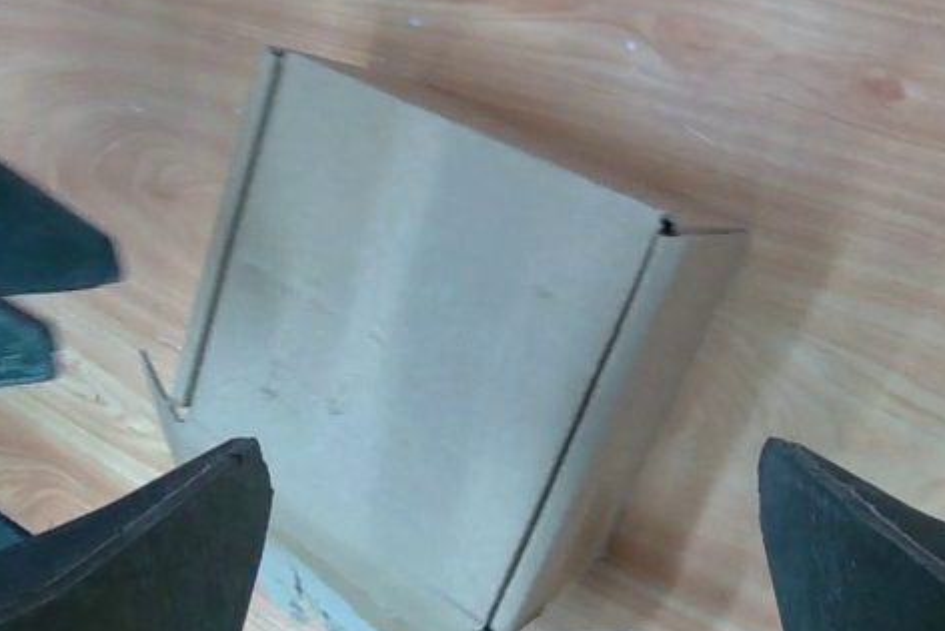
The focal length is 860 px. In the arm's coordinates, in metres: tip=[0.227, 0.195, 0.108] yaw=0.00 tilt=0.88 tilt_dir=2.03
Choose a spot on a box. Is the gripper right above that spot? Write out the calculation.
Box: at (453, 311)
Spot straight below the gripper: (564, 426)
Gap right in the picture ≈ -0.027 m
Gap up in the picture ≈ 0.023 m
Picture right, in the arm's axes = (cos(yaw), sin(yaw)) = (cos(0.00), sin(0.00)) = (1.000, 0.000)
Picture up, in the arm's axes = (-sin(yaw), cos(yaw)) = (0.000, 1.000)
Move = gap right · picture right + gap up · picture up = -0.027 · (1.000, 0.000) + 0.023 · (0.000, 1.000) = (-0.027, 0.023) m
Goal = tip + move = (0.227, 0.195) + (-0.027, 0.023) = (0.200, 0.218) m
Distance to move = √((-0.027)² + 0.023²) = 0.035 m
Lined up (within 0.02 m)? 0.035 ≥ 0.02, so no
